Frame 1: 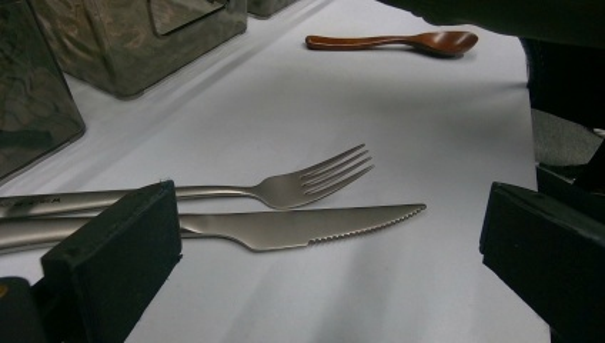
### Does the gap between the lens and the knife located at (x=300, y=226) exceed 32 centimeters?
no

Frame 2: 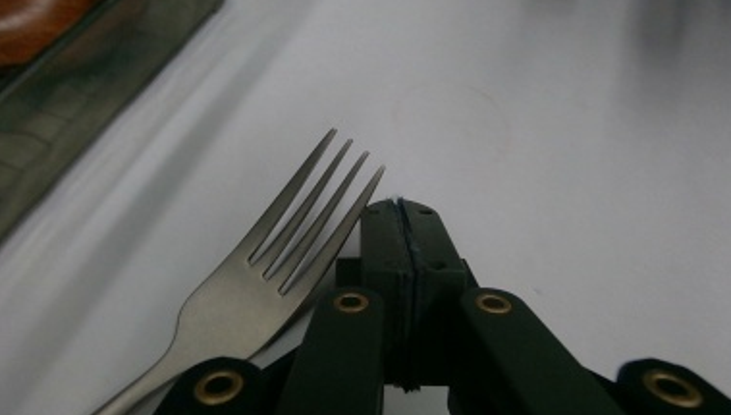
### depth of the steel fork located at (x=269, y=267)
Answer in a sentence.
Relative to the camera, the steel fork located at (x=269, y=267) sits at a depth of 11.1 centimeters.

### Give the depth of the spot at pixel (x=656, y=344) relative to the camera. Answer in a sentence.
The spot at pixel (x=656, y=344) sits 10.9 centimeters from the camera.

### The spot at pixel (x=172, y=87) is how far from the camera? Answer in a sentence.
The spot at pixel (x=172, y=87) lies at roughly 13.8 centimeters from the camera.

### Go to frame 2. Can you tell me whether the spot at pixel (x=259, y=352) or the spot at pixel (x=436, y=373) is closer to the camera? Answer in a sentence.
Of the spot at pixel (x=259, y=352) and the spot at pixel (x=436, y=373), nearest the camera position is the spot at pixel (x=436, y=373).

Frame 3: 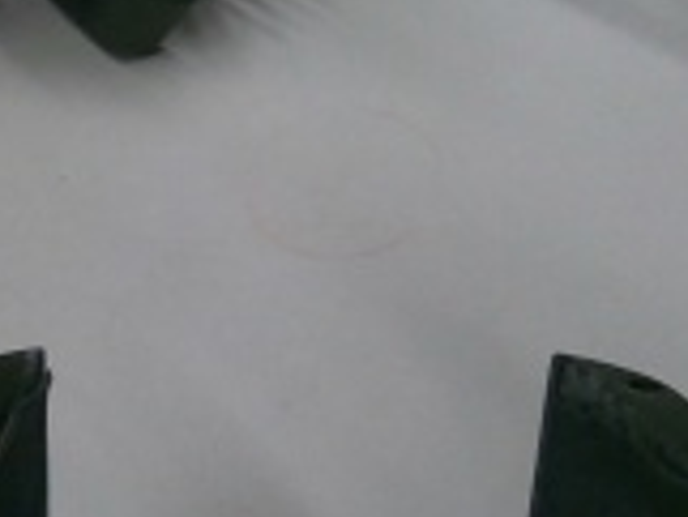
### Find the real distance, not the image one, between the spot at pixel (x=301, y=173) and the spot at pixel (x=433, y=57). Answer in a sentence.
The Euclidean distance from the spot at pixel (x=301, y=173) to the spot at pixel (x=433, y=57) measures 4.1 centimeters.

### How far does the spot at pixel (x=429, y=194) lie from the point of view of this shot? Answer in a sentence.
The z-distance from the camera to the spot at pixel (x=429, y=194) is 18.6 centimeters.

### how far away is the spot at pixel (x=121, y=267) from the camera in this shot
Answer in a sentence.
Seen from the camera, the spot at pixel (x=121, y=267) lies at a depth of 18.1 centimeters.

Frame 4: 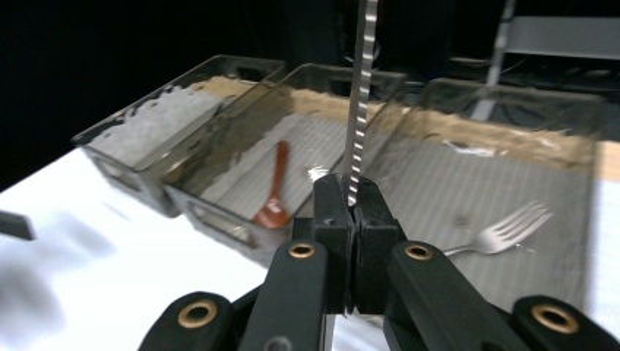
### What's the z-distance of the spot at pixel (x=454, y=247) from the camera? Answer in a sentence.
The scene depth at the spot at pixel (x=454, y=247) is 28.3 centimeters.

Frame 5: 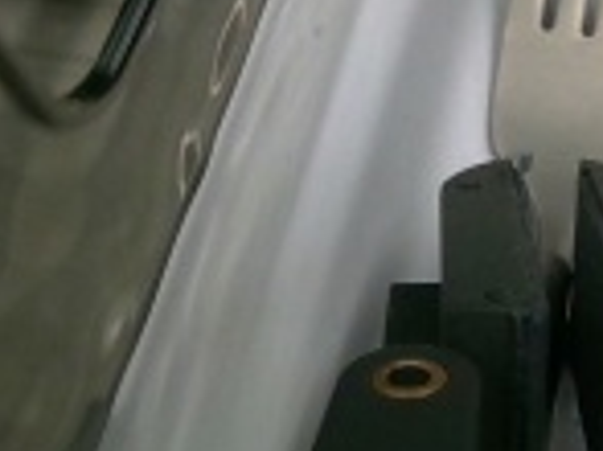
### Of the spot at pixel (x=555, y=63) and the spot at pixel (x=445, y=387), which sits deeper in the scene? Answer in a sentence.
Of the two, the spot at pixel (x=555, y=63) and the spot at pixel (x=445, y=387), the farther is the spot at pixel (x=555, y=63).

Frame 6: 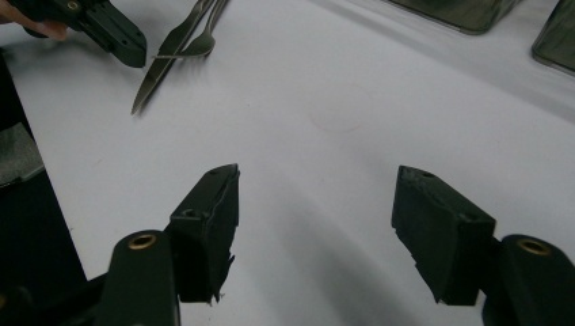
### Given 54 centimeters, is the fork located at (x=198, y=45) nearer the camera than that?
yes

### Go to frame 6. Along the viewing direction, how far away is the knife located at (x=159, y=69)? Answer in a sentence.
The picture puts the knife located at (x=159, y=69) at a depth of 23.1 centimeters.

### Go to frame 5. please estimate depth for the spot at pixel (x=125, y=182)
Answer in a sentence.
Judging by eye, the spot at pixel (x=125, y=182) is 10.6 centimeters from the camera.

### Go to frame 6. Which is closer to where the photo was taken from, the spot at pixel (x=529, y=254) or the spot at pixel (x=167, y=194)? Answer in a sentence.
Comparing the spot at pixel (x=529, y=254) with the spot at pixel (x=167, y=194), the nearer to the camera is the spot at pixel (x=529, y=254).

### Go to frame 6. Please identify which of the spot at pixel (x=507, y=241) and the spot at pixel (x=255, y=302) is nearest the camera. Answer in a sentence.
Looking at the spot at pixel (x=507, y=241) and the spot at pixel (x=255, y=302), the camera sits closer to the spot at pixel (x=507, y=241).

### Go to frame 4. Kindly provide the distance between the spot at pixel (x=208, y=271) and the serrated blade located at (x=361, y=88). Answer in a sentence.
From the spot at pixel (x=208, y=271) to the serrated blade located at (x=361, y=88) it is 28.1 centimeters.

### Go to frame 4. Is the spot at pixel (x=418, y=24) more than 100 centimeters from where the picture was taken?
yes

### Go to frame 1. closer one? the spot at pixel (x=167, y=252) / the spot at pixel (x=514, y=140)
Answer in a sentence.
For the spot at pixel (x=167, y=252) versus the spot at pixel (x=514, y=140), closer to the camera is the spot at pixel (x=167, y=252).

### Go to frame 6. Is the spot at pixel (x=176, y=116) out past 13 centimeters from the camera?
yes

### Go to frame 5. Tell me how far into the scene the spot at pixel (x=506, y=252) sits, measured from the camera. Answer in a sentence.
From where the picture was taken, the spot at pixel (x=506, y=252) is about 8.0 centimeters away.

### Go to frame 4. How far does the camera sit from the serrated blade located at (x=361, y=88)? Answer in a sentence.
Looking through the camera, the serrated blade located at (x=361, y=88) is about 8.1 centimeters away.

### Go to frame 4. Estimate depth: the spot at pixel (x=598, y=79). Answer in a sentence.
The distance from the camera to the spot at pixel (x=598, y=79) comes out to 153.7 centimeters.

